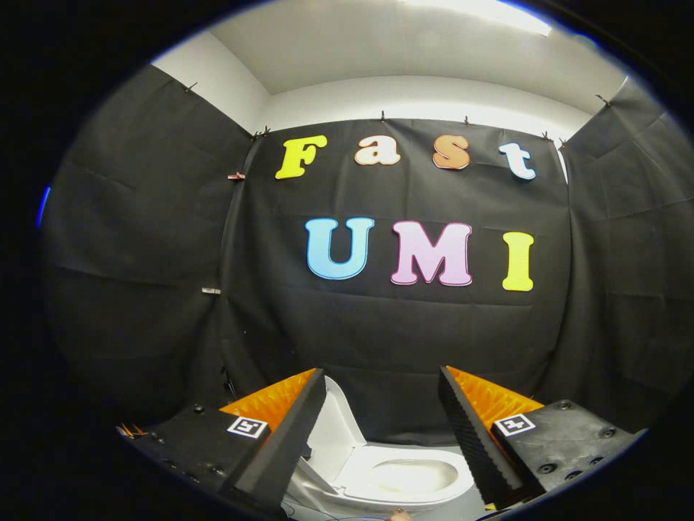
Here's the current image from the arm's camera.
What's the depth of the surface at (241, 147) in this frame in centimetres?
Answer: approximately 140.6 centimetres
What's the depth of the surface at (523, 269) in this frame in centimetres?
Answer: approximately 89.2 centimetres
What's the depth of the surface at (411, 231) in this frame in centimetres?
Answer: approximately 105.8 centimetres
What's the depth of the surface at (480, 178) in this frame in centimetres?
Answer: approximately 108.2 centimetres
What's the depth of the surface at (257, 169) in this frame in centimetres?
Answer: approximately 139.4 centimetres
What's the depth of the surface at (509, 226) in this frame in centimetres?
Answer: approximately 96.6 centimetres
